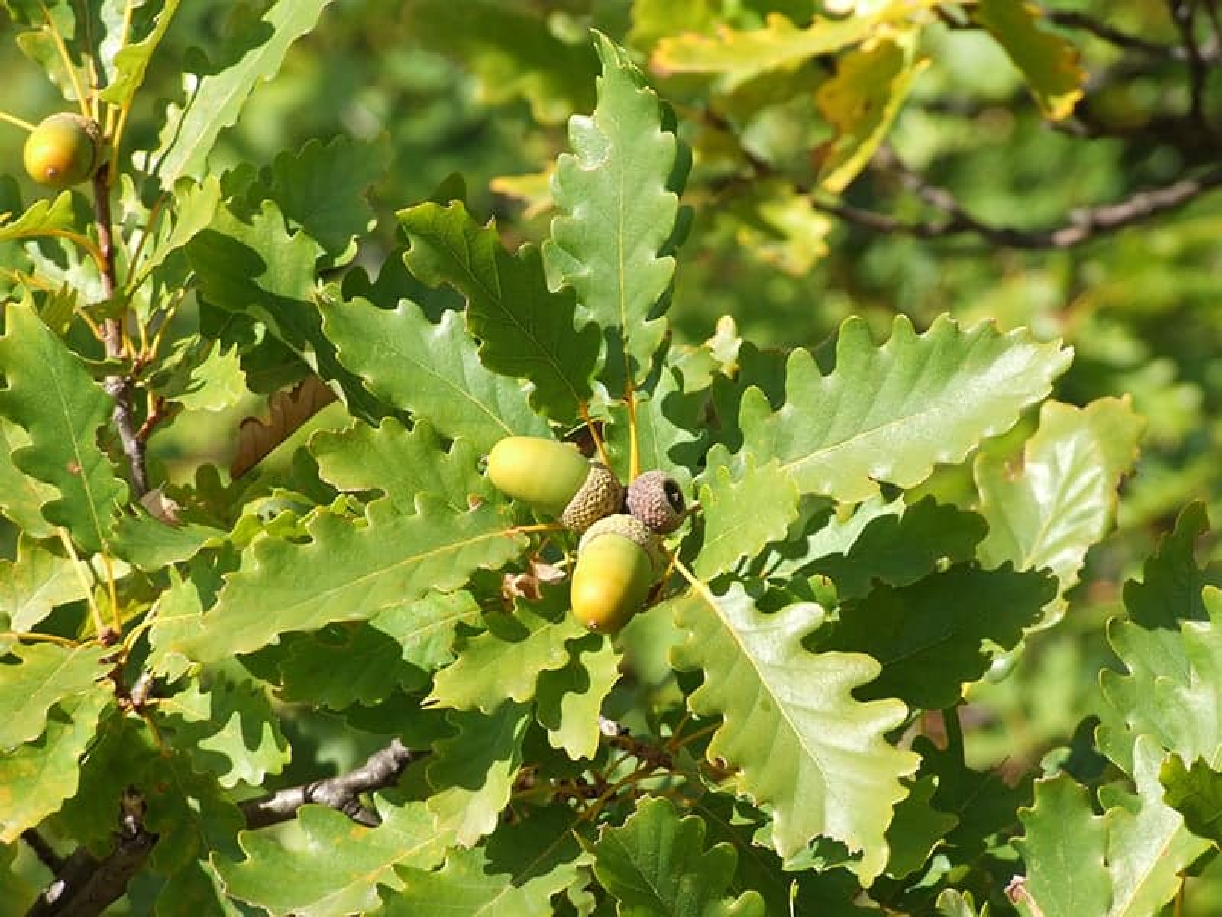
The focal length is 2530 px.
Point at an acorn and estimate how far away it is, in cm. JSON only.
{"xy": [555, 480], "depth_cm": 52.2}
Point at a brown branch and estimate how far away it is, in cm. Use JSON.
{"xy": [115, 338], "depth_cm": 60.6}
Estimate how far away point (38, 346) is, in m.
0.55
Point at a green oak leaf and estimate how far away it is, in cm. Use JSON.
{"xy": [619, 214], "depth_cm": 54.4}
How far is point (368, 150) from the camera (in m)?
0.62
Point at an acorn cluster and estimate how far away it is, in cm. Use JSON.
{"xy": [596, 520], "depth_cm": 52.8}
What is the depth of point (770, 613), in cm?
51.5
